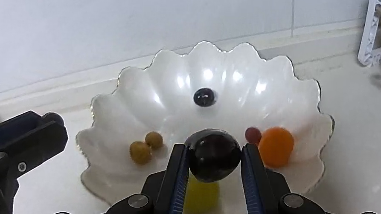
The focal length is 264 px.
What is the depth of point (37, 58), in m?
0.363
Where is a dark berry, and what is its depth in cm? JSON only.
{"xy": [204, 97], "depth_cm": 36.6}
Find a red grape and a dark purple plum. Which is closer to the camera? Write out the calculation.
Red grape: pixel (252, 134), depth ≈ 31.4 cm
Dark purple plum: pixel (213, 155), depth ≈ 11.7 cm
Comparison: 11.7 < 31.4
Answer: dark purple plum
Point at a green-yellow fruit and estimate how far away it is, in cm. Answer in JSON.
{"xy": [200, 197], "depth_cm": 23.6}
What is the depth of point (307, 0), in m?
0.392
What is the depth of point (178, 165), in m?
0.104
